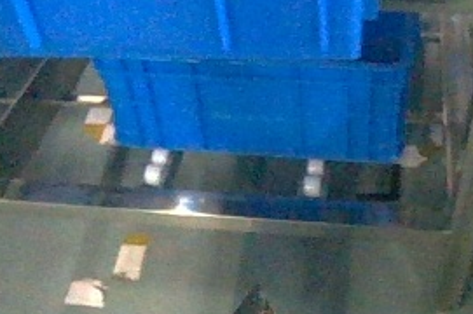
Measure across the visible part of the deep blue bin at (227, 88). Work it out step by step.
Actual size ≈ 40.6 cm
Opposite edges: (107, 88), (407, 88)
Size in the image = 407 - 107 = 300 px
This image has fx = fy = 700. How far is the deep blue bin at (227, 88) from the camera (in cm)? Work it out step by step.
Depth = focal length × actual size / size in the image = 700 × 40.6 / 300 = 94.7 cm
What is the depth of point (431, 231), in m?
0.92
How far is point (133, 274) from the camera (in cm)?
121.7
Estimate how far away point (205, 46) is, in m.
0.48
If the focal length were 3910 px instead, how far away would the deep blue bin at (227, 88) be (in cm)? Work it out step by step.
Depth = focal length × actual size / size in the image = 3910 × 40.6 / 300 = 529.2 cm
